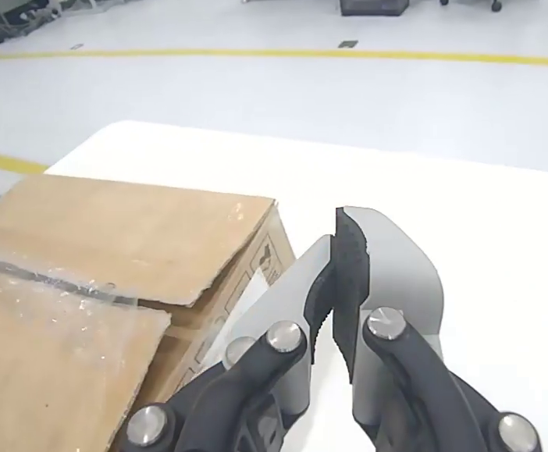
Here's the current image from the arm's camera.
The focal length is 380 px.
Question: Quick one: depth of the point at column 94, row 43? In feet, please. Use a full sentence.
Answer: The point at column 94, row 43 lies at roughly 12.2 feet from the camera.

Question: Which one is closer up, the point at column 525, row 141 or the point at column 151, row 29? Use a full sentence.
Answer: The nearer to the camera, of the point at column 525, row 141 and the point at column 151, row 29, is the point at column 525, row 141.

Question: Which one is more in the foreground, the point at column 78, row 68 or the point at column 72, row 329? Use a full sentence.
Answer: Checking the point at column 78, row 68 against the point at column 72, row 329, the one with less depth is the point at column 72, row 329.

